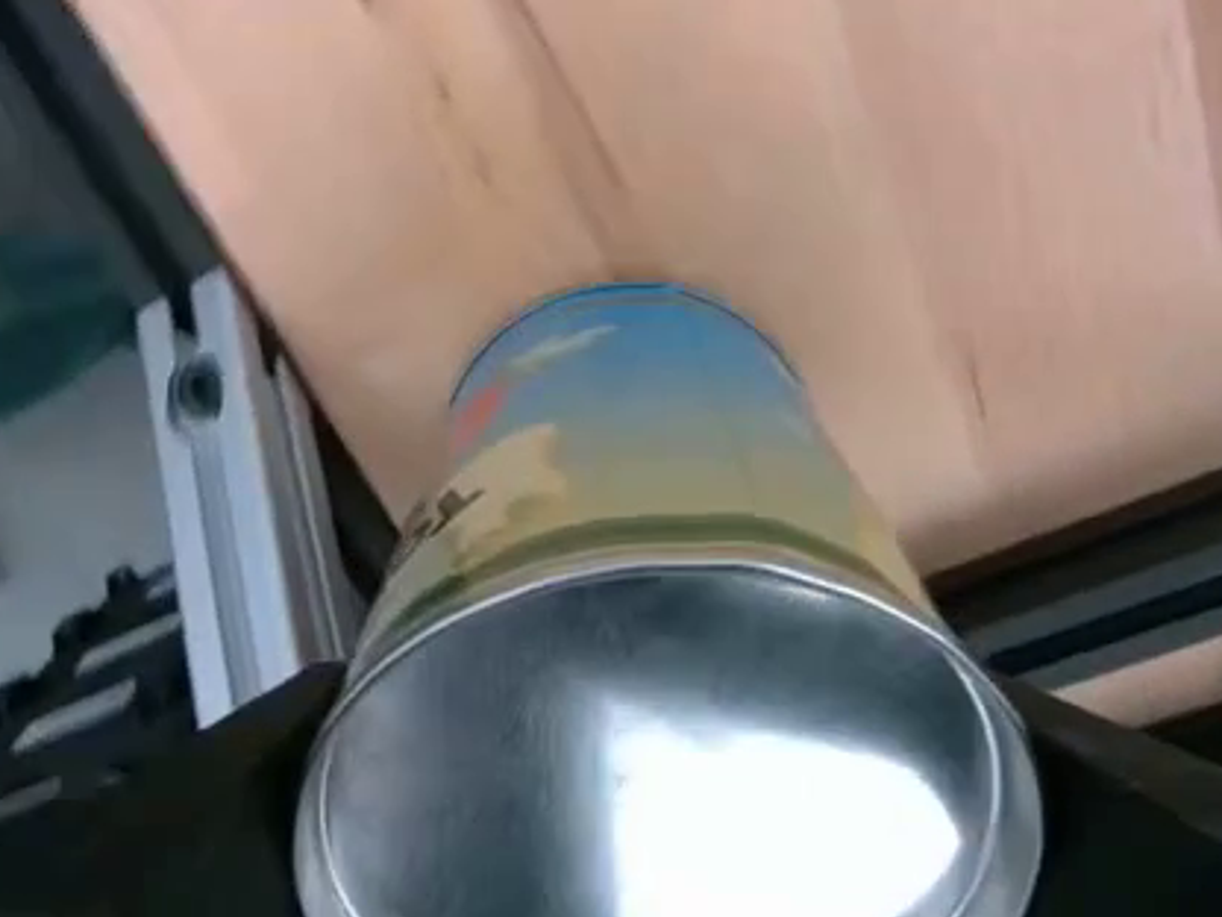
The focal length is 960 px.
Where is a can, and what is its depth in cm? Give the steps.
Pixel: (674, 833)
Endpoints: (349, 672), (975, 668)
Span in pixels = √((975 - 349)² + (672 - 668)²) = 626 px
Actual span ≈ 5.1 cm
Distance = focal length · actual span / span in pixels = 960 · 5.1 / 626 = 7.8 cm
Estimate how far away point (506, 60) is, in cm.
14.0
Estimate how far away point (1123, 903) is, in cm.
7.4
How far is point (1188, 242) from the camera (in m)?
0.149
